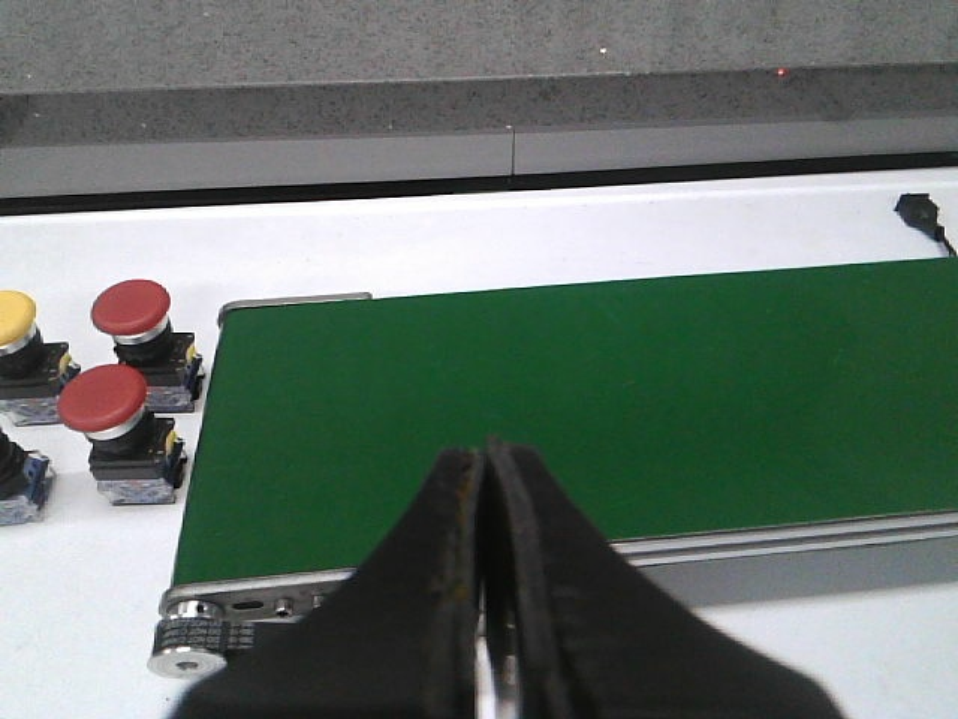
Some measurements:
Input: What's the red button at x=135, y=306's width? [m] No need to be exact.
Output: About 0.04 metres.
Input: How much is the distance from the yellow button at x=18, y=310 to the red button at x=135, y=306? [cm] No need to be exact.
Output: I get 6 centimetres.
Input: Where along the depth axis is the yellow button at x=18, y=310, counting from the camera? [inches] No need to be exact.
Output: Somewhere near 15 inches.
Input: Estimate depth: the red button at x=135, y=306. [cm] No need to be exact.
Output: 37 centimetres or so.
